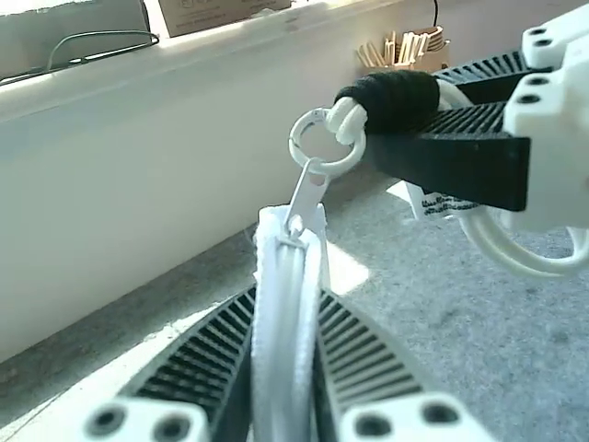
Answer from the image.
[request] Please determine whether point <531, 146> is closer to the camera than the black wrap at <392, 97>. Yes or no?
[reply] Yes.
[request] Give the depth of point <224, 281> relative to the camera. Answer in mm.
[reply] 498mm.
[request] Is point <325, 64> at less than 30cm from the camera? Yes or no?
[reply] No.
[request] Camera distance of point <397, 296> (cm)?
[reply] 41.2cm.
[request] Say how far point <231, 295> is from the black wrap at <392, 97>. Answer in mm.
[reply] 364mm.
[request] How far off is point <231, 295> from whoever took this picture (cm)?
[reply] 47.2cm.
